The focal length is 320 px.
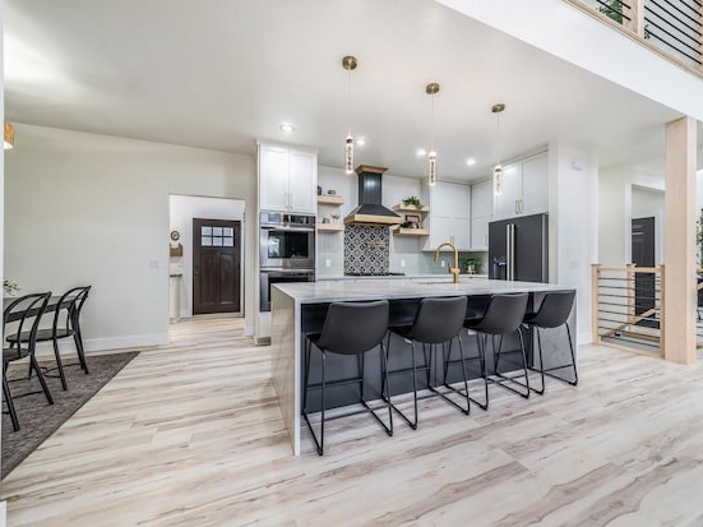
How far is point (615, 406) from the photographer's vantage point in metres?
2.25

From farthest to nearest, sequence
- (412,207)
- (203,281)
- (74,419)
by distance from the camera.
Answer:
1. (203,281)
2. (412,207)
3. (74,419)

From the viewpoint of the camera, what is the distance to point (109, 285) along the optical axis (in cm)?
393

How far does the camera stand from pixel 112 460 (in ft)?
5.80

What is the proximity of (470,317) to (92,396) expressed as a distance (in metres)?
3.05

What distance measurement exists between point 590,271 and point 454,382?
8.83 ft

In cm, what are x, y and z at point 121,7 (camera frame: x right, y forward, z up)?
(-133, 189, 149)

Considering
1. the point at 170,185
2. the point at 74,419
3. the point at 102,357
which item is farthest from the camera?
the point at 170,185

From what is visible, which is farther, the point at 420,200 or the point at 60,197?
the point at 420,200

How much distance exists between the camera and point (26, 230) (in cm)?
366

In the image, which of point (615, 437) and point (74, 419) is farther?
point (74, 419)

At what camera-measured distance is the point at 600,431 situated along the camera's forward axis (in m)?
1.92

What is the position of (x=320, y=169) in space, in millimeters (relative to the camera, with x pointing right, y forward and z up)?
(-468, 4983, 1476)

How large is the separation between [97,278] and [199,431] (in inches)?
114

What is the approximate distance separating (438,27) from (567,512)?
265 centimetres

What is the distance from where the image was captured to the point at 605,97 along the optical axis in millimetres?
2757

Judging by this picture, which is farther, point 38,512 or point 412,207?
point 412,207

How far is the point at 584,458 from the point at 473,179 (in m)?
4.66

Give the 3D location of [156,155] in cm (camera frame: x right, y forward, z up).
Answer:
(-246, 410, 137)

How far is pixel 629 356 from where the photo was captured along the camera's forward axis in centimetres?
341

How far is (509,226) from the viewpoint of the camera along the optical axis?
4300 mm

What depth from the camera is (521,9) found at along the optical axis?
2067 mm

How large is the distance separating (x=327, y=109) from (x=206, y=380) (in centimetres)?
278
